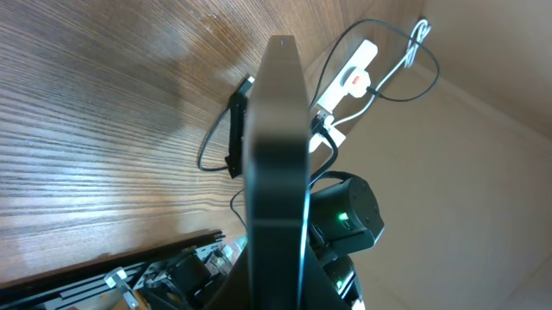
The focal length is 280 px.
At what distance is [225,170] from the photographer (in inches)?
19.06

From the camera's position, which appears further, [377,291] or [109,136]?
[377,291]

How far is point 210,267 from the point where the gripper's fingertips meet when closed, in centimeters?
57.9

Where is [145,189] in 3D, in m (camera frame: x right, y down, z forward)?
(-0.169, 0.044, 0.358)

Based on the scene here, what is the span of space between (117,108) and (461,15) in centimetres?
72.3

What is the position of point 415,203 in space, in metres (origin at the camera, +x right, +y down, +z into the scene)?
(0.439, 0.152, 0.881)

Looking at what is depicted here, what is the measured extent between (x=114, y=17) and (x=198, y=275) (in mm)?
445

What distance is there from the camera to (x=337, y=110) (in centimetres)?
71.9

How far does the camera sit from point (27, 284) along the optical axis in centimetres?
31.1

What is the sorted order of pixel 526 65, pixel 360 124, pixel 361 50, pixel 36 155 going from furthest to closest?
pixel 360 124 → pixel 526 65 → pixel 361 50 → pixel 36 155

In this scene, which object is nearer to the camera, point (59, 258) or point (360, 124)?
point (59, 258)

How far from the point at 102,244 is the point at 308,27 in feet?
1.327

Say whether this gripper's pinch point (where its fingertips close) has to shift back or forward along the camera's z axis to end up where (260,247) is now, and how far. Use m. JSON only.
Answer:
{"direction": "back", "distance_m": 0.040}

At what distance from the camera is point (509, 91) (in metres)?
0.730

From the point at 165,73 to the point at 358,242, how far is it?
0.823 ft

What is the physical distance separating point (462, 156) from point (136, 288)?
0.914 m

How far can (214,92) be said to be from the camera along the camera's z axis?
0.332 metres

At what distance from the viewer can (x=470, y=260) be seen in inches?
31.90

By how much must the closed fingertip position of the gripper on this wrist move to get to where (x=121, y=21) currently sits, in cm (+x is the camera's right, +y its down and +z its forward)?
(-11.4, -13.4, 11.0)

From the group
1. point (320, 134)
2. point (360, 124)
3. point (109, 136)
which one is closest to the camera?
point (109, 136)

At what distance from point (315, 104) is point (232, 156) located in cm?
30.4

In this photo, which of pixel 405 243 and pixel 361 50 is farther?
pixel 405 243

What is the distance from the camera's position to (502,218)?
79.1 centimetres

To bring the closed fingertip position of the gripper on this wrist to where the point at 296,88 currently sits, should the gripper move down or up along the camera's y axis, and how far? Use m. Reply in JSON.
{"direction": "up", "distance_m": 0.049}

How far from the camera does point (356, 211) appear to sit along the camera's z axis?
0.269 m

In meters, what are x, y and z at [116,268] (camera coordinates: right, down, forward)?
(-0.231, 0.163, 0.401)

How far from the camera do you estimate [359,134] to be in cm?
97.4
